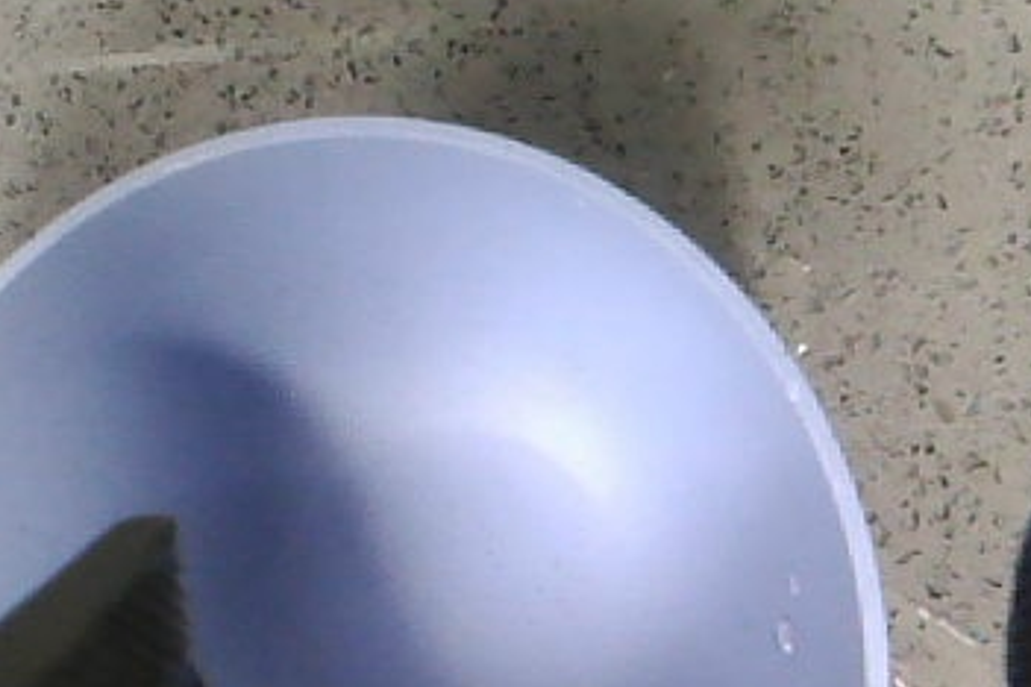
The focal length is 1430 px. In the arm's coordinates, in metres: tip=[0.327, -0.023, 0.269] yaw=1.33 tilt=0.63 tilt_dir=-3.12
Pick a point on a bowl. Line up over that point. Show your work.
Bowl: at (538, 647)
Spot straight below the gripper: (746, 591)
Offset right in the image: about -0.040 m
Offset up in the image: about -0.009 m
Image right, in the arm's axes = (cos(yaw), sin(yaw)) = (cos(1.33), sin(1.33)) = (0.238, 0.971)
Image up, in the arm's axes = (-sin(yaw), cos(yaw)) = (-0.971, 0.238)
Move = offset right * image right + offset up * image up = -0.040 * (0.238, 0.971) + (-0.009) * (-0.971, 0.238) = (-0.001, -0.041) m
Goal = tip + move = (0.327, -0.023) + (-0.001, -0.041) = (0.326, -0.064) m
Length of the move = sqrt((-0.001)^2 + (-0.041)^2) = 0.041 m
Already lined up (within 0.02 m)? 0.041 >= 0.02, so no
